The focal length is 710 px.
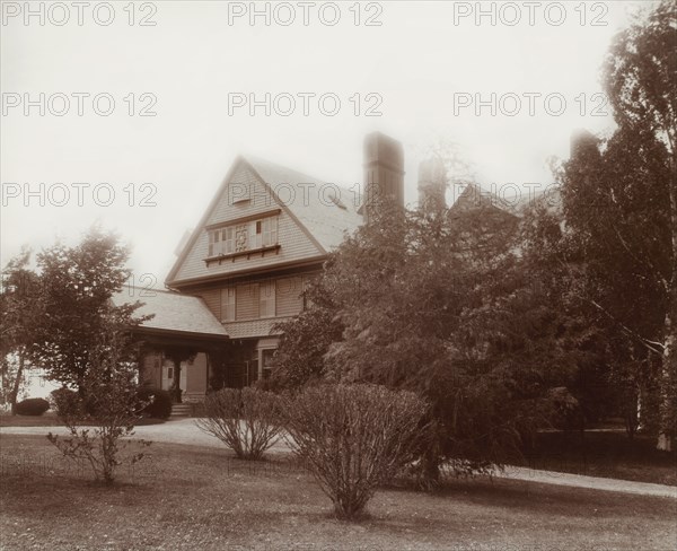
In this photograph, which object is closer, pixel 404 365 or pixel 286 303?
pixel 404 365

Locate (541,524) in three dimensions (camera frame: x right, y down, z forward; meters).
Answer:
(2.70, 3.32, 9.48)

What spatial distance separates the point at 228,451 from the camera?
15.3m

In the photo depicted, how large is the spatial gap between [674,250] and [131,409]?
540 inches

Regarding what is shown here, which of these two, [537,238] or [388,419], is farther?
[537,238]

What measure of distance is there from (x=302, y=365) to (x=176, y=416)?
32.0 feet

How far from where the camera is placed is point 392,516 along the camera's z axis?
9.27 m

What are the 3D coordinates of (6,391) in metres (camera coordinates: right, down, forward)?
(-5.20, 1.81, 11.12)

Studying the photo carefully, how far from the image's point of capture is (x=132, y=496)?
940 cm

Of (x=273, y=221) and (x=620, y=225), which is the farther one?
(x=273, y=221)

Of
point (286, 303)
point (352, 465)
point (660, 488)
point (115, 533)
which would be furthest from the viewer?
point (286, 303)

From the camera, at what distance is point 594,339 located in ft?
62.2

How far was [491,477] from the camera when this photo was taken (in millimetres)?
13125

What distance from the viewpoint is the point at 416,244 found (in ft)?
42.5

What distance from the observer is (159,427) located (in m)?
21.4

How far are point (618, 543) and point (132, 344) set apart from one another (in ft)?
51.3

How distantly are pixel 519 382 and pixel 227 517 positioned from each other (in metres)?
6.81

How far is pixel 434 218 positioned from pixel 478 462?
4439 millimetres

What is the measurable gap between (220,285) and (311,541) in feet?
87.9

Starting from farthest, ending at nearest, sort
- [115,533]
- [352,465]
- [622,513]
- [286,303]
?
1. [286,303]
2. [622,513]
3. [352,465]
4. [115,533]

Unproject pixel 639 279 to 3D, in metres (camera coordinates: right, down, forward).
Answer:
(7.89, 0.10, 18.62)

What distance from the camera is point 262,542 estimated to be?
7.52 m

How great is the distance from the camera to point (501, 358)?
12398 millimetres
